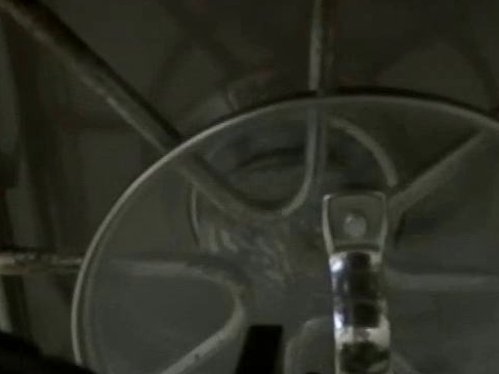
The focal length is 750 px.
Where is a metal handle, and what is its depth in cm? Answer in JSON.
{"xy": [355, 222], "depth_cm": 20.4}
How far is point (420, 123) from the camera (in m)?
0.209
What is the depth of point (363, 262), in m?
0.201
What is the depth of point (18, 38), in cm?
22.7
